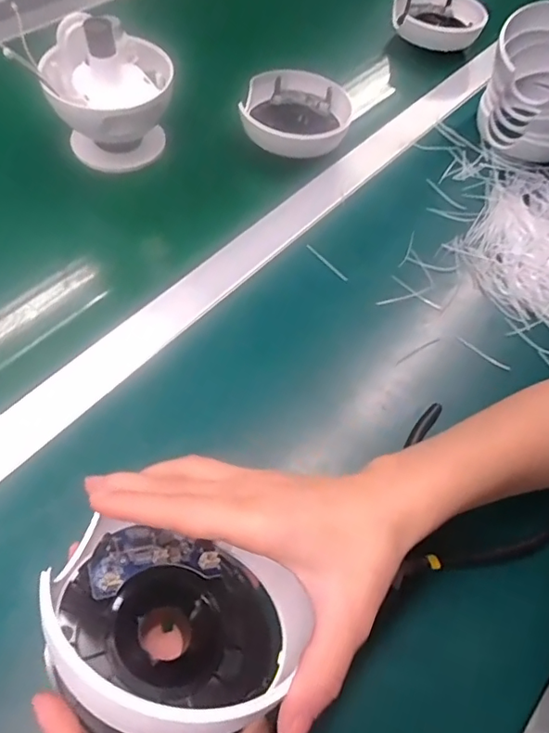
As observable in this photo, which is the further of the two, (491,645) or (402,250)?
(402,250)

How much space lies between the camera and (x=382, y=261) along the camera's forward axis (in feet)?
1.61

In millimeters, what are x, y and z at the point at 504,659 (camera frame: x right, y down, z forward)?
(150, 191, 337)

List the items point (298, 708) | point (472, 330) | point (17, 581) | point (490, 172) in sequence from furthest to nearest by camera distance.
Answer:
1. point (490, 172)
2. point (472, 330)
3. point (17, 581)
4. point (298, 708)

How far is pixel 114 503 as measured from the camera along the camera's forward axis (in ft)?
0.73

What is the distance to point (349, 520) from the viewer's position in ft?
0.75

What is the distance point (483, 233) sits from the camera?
0.52m

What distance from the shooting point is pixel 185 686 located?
0.772 ft

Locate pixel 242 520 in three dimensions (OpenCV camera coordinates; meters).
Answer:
(-0.013, 0.064, 0.218)

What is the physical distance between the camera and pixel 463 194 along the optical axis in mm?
552

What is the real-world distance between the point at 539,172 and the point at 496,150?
5.1cm

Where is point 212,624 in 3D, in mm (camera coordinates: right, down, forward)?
(-31, 129, 259)

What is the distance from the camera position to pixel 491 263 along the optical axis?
19.59 inches

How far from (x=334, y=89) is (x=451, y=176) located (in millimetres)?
156

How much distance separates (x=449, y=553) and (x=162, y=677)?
0.648 feet

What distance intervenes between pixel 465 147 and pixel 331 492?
49.5cm

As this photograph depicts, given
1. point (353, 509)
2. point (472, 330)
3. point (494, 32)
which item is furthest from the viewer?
point (494, 32)

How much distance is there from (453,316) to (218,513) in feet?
1.05

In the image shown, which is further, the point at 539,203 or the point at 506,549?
the point at 539,203

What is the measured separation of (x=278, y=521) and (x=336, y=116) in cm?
49.9

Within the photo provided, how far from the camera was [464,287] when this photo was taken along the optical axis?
48.2 centimetres

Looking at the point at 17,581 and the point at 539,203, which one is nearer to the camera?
the point at 17,581

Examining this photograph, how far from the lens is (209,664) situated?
0.25 m
